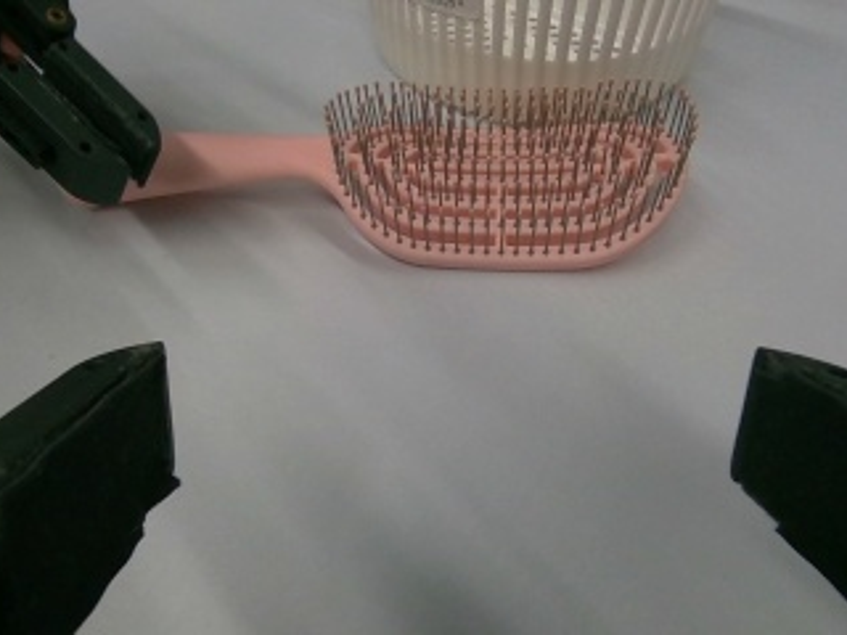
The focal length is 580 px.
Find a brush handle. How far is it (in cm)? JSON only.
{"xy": [210, 162], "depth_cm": 20.6}
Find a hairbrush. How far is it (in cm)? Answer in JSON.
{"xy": [483, 178], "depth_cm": 19.6}
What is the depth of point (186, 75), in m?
0.288
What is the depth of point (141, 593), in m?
0.142
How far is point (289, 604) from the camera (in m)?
0.137
